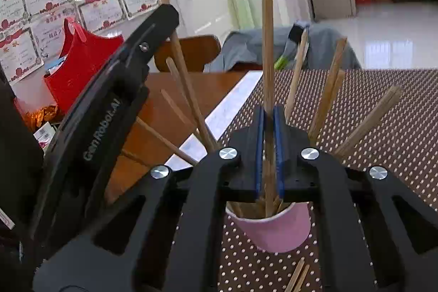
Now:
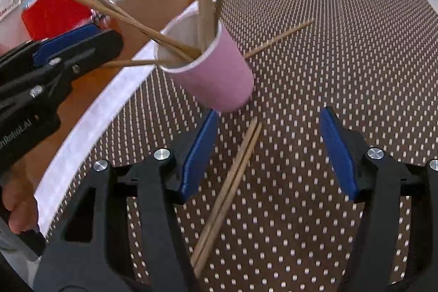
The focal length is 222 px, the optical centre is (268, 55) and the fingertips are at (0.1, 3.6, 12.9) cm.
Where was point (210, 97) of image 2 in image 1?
[263, 241]
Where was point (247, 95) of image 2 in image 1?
[300, 242]
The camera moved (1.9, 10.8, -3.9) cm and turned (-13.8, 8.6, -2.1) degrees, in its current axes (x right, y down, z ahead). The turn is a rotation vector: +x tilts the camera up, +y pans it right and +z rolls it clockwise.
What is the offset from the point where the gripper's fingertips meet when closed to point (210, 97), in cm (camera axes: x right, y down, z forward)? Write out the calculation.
In image 1: (263, 241)
Lens distortion: too large to triangulate
Estimated depth ≈ 23.9 cm
Right of the camera ≈ -6.5 cm
Down from the camera ≈ 4.7 cm
Offset = (right, down, depth) − fingertips = (-6.5, 4.7, 23.9) − (0.1, 3.6, 12.9) = (-6.6, 1.1, 11.0) cm
Between the fingers? no
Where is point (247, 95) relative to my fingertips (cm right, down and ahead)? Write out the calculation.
In image 1: (300, 242)
Lens distortion: too large to triangulate
Estimated depth ≈ 28.0 cm
Right of the camera ≈ -2.7 cm
Down from the camera ≈ 5.2 cm
Offset = (right, down, depth) − fingertips = (-2.7, 5.2, 28.0) − (0.1, 3.6, 12.9) = (-2.8, 1.6, 15.1) cm
Between the fingers? no
